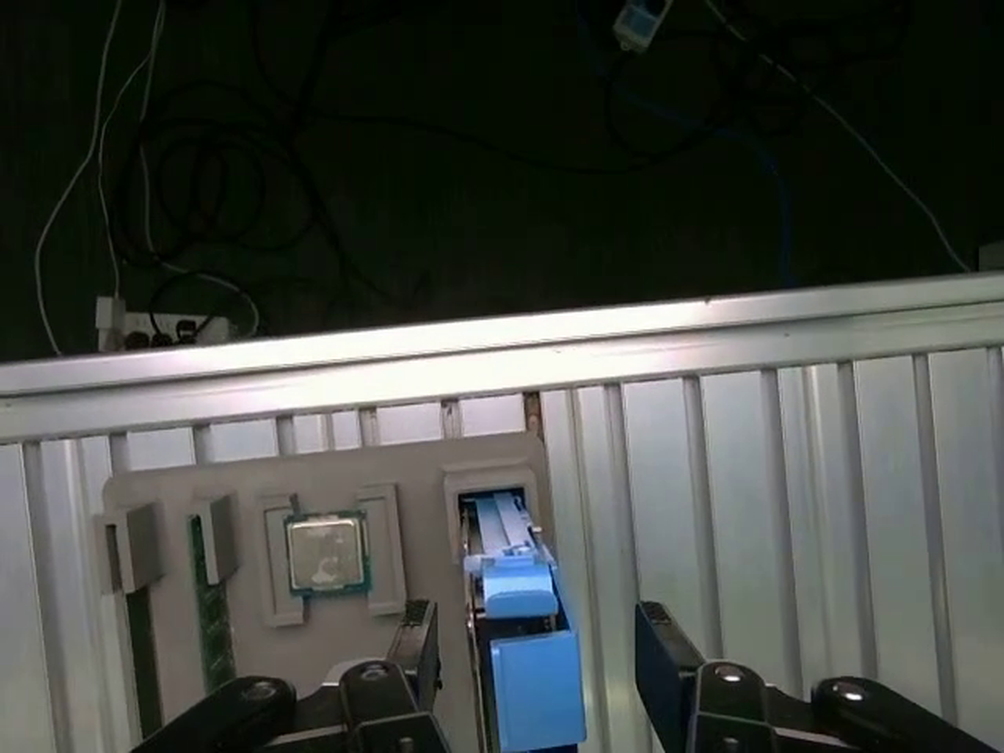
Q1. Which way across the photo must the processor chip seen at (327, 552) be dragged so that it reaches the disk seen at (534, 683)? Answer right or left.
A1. right

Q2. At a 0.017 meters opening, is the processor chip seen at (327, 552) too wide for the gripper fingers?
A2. yes

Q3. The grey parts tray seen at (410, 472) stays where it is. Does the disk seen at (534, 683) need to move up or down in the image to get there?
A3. up

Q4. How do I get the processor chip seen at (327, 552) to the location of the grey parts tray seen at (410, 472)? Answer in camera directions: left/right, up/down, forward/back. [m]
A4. right: 0.035 meters, up: 0.034 meters, forward: 0.014 meters

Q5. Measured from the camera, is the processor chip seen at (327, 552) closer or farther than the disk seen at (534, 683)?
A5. farther

